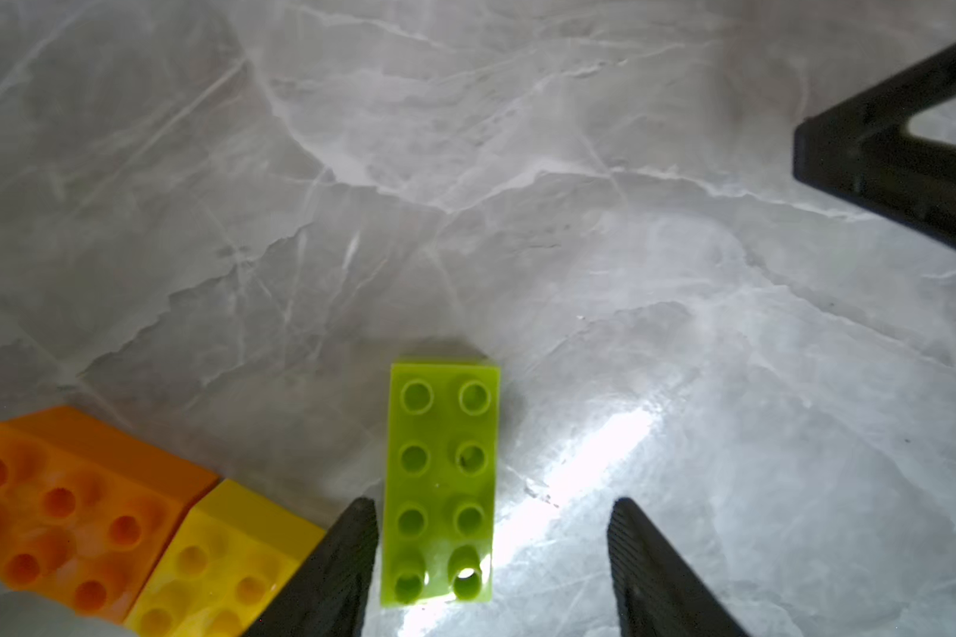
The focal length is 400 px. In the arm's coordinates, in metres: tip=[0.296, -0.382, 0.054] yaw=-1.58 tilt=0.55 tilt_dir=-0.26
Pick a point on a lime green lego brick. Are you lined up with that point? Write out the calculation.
Lime green lego brick: pixel (442, 481)
Spot straight below the gripper: (482, 491)
Error right in the image ≈ -0.011 m
Error up in the image ≈ 0.003 m
Image right, in the arm's axes = (cos(yaw), sin(yaw)) = (cos(-1.58), sin(-1.58)) = (-0.009, -1.000)
Image up, in the arm's axes = (-sin(yaw), cos(yaw)) = (1.000, -0.009)
Move = error right * image right + error up * image up = -0.011 * (-0.009, -1.000) + 0.003 * (1.000, -0.009) = (0.003, 0.011) m
Target = tip + move = (0.296, -0.382) + (0.003, 0.011) = (0.299, -0.371) m
Length of the move = sqrt(0.003^2 + 0.011^2) = 0.011 m
Lined up (within 0.02 m)? 0.011 < 0.02, so yes
